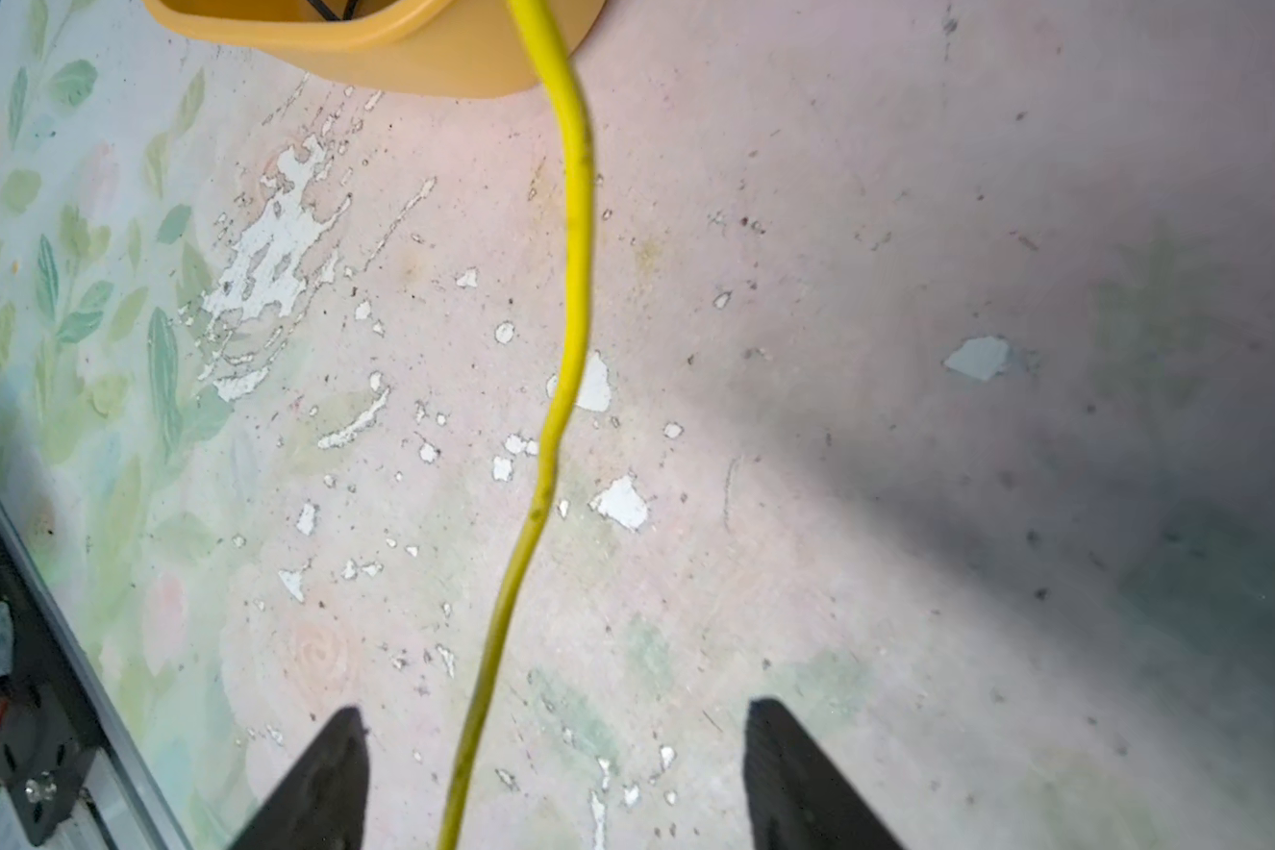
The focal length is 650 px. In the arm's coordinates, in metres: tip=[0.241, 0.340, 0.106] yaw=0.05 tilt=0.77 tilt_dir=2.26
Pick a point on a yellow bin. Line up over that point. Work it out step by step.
Yellow bin: pixel (410, 42)
Where the gripper would land: (715, 609)
Offset right in the image ≈ -0.053 m
Offset up in the image ≈ 0.133 m
Image right, in the arm's axes = (cos(yaw), sin(yaw)) = (cos(0.05), sin(0.05)) = (0.999, 0.050)
Image up, in the arm's axes = (-sin(yaw), cos(yaw)) = (-0.050, 0.999)
Move = offset right × image right + offset up × image up = -0.053 × (0.999, 0.050) + 0.133 × (-0.050, 0.999) = (-0.060, 0.130) m
Goal = tip + move = (0.241, 0.340) + (-0.060, 0.130) = (0.181, 0.470) m
Distance to move = √((-0.060)² + 0.130²) = 0.143 m
Lined up before moving (within 0.02 m)? 0.143 ≥ 0.02, so no
